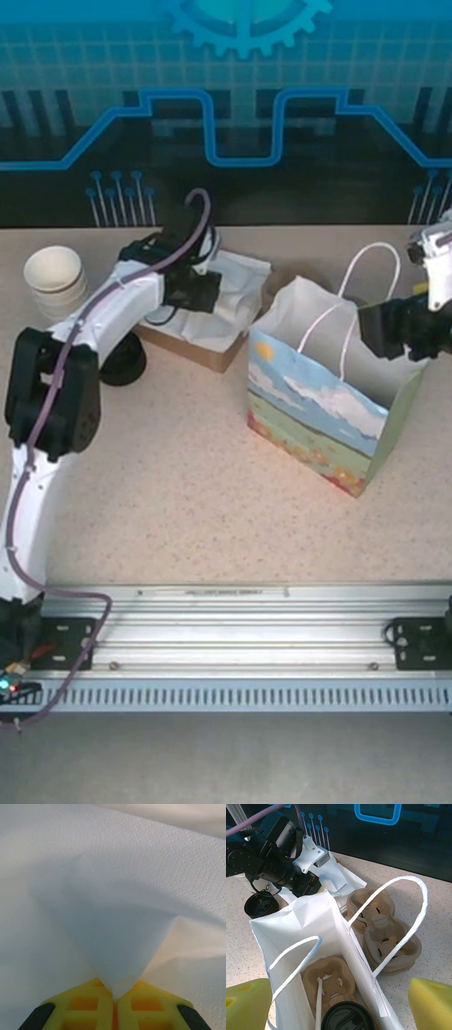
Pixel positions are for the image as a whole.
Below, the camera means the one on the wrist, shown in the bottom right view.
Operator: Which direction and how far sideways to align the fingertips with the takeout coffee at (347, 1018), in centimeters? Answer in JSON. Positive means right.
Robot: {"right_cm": 1.6}
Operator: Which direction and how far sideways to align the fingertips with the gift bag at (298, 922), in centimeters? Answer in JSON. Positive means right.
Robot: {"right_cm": -5.7}
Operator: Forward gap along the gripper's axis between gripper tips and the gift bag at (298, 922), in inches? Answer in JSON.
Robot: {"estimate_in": 6.6}
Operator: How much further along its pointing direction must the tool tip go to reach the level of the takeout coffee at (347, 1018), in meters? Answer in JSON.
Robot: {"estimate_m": 0.135}
